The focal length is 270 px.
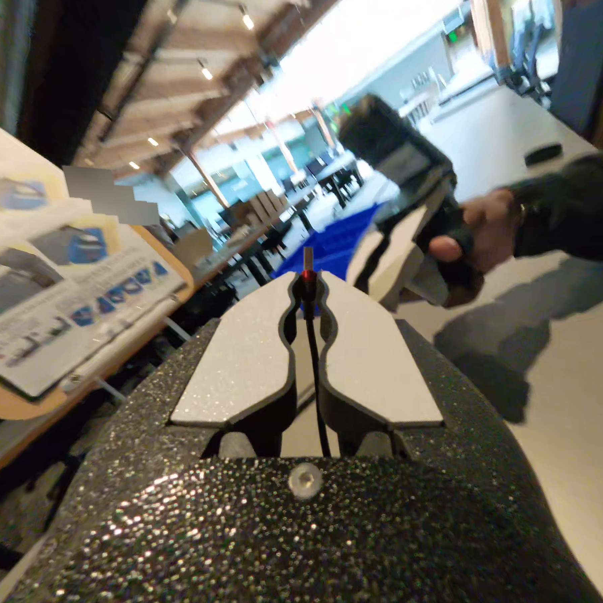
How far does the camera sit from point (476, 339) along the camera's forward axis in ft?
0.95

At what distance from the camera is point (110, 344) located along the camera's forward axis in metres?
0.44

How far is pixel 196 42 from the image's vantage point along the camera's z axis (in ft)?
13.85

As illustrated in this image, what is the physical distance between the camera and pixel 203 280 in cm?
186.3

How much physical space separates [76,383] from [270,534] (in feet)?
1.55

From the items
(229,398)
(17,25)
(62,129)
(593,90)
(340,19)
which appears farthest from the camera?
(340,19)

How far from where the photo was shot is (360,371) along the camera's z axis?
0.253 feet

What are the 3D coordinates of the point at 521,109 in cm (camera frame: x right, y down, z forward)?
(93.3, -81.3, 110.6)

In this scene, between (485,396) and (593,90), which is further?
(593,90)

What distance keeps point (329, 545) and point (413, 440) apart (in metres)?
0.03

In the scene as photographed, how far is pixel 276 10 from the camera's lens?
15.613ft

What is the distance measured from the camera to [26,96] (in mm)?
2848

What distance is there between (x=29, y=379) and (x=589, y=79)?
1.29 metres

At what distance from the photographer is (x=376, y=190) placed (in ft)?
4.17

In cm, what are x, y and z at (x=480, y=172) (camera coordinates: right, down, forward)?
(50.9, -36.6, 74.5)

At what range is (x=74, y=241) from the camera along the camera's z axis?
1.509 feet

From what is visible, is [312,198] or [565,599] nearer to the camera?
[565,599]

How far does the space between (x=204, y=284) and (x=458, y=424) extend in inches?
80.97

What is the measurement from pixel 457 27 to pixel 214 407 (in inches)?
280.01

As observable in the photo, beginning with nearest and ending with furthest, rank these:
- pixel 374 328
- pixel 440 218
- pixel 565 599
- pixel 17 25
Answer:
1. pixel 565 599
2. pixel 374 328
3. pixel 440 218
4. pixel 17 25

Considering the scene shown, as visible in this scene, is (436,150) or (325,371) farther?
(436,150)

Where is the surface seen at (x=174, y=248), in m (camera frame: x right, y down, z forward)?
(-0.868, -0.365, 1.878)

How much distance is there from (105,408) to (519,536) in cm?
366.0
